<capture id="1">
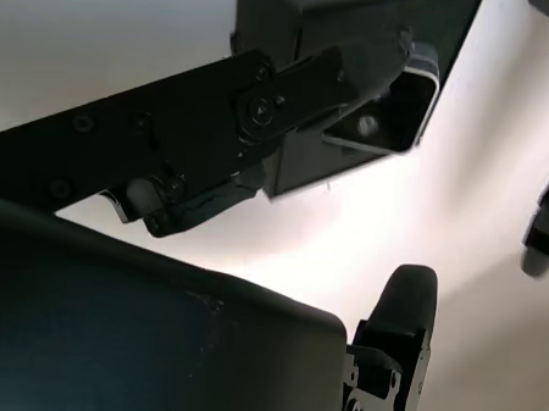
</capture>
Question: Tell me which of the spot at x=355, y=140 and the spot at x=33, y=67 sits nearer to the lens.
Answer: the spot at x=33, y=67

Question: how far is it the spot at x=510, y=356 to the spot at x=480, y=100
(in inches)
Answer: 25.1 in

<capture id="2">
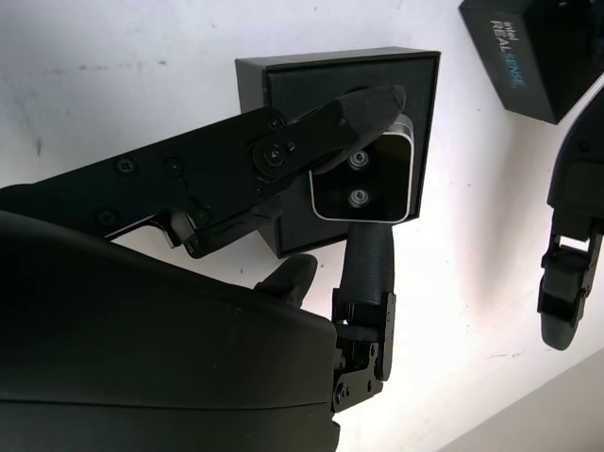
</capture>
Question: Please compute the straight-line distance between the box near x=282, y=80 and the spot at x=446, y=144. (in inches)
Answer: 5.7 in

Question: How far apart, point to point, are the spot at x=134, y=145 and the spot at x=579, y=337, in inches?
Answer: 27.7 in

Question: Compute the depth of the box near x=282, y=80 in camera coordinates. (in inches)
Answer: 5.4 in

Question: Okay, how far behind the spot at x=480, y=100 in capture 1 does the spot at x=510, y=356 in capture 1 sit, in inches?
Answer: 18.8 in

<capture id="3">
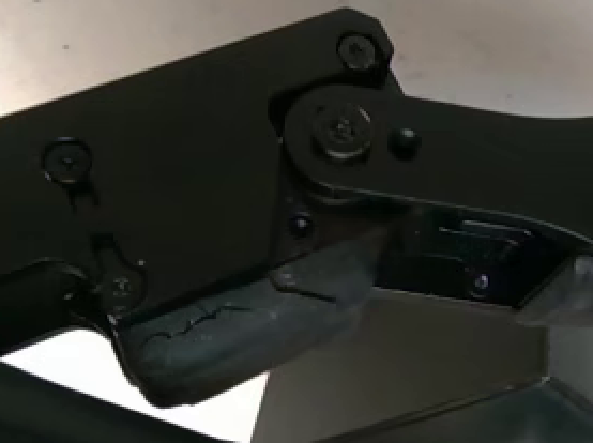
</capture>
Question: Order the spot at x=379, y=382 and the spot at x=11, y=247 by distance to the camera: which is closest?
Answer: the spot at x=11, y=247

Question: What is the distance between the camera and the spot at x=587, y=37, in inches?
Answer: 5.0 in

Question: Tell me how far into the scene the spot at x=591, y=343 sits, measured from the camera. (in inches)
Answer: 5.8 in

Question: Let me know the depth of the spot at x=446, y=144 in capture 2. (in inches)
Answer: 9.6 in

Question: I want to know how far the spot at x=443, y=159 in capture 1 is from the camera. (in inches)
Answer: 13.9 in

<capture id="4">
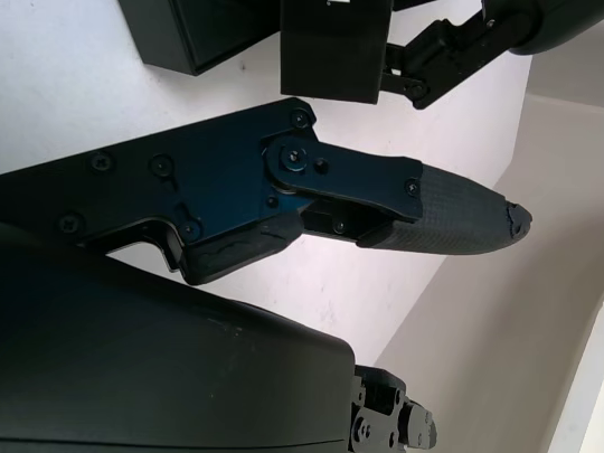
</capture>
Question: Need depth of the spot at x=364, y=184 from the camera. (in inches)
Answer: 3.6 in

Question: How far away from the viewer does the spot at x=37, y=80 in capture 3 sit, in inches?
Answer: 6.7 in

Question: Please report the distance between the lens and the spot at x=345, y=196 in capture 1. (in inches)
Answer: 12.5 in

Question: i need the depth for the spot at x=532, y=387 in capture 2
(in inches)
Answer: 24.5 in

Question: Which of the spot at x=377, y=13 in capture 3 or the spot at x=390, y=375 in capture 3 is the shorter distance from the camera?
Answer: the spot at x=377, y=13 in capture 3

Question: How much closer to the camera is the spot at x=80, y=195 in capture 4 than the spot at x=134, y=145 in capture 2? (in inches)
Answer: 3.5 in

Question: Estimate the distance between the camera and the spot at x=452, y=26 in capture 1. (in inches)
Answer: 6.9 in

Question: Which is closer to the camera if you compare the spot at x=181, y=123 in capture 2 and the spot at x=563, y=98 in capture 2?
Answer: the spot at x=181, y=123 in capture 2

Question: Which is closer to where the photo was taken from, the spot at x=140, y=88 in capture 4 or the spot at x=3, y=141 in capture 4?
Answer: the spot at x=3, y=141 in capture 4

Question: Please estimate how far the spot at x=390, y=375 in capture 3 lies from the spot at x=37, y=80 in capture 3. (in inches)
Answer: 3.5 in

